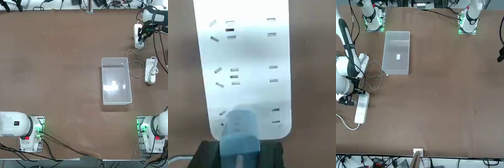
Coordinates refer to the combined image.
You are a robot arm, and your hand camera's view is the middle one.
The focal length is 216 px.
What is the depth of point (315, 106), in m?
0.23
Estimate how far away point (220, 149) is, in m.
0.13
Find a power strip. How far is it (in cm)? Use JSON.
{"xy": [241, 32], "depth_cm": 18.8}
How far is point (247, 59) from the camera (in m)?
0.19
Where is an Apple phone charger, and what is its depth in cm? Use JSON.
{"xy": [238, 141], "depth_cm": 12.9}
